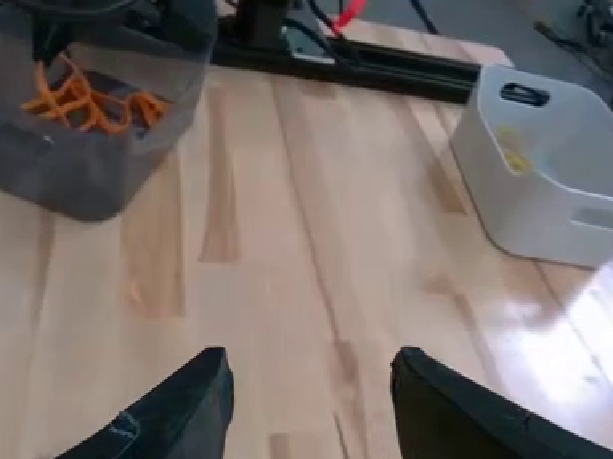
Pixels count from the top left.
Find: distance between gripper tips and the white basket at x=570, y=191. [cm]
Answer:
37.3
